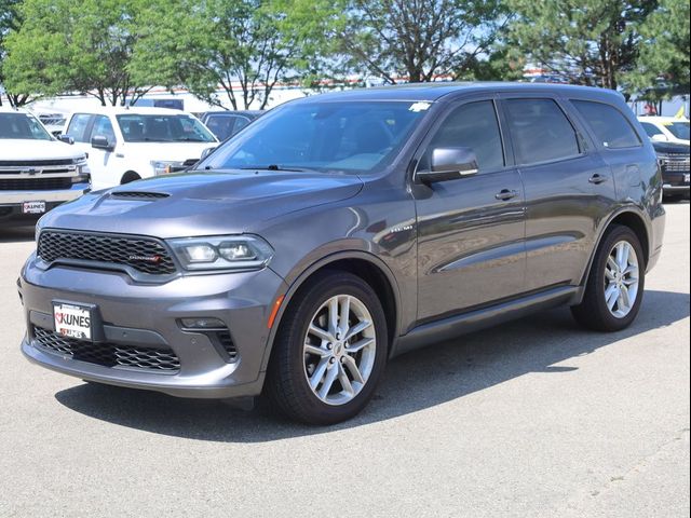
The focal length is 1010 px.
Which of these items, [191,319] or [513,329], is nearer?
[191,319]

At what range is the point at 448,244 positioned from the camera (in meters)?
5.70

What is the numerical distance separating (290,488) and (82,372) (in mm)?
1347

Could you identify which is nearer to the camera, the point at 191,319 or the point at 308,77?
the point at 191,319

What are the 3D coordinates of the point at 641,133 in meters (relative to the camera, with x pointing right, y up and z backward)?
(2.28, 0.97, -7.77)

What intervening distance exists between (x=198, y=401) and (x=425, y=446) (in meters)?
1.40

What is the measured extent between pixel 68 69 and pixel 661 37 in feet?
73.7

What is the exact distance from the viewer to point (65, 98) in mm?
41250

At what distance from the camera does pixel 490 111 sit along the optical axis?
20.9ft

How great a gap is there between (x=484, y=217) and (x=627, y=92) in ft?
94.0

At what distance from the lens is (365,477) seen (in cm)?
436

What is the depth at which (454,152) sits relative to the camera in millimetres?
5523

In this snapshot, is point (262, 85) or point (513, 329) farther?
point (262, 85)

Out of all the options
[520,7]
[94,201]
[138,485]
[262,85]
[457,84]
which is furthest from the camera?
[262,85]

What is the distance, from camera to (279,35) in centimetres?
3844

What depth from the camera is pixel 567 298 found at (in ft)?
22.4

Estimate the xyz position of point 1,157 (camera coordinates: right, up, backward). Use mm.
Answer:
(-4472, 1327, -13141)

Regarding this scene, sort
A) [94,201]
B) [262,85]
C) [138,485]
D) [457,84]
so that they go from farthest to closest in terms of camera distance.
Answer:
[262,85] > [457,84] > [94,201] > [138,485]

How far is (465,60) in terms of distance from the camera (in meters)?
36.7

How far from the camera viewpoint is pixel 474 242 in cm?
588

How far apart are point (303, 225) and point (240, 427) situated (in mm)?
1071

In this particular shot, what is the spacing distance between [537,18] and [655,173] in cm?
2673

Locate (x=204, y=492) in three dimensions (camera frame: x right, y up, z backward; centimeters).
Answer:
(-58, -97, -419)
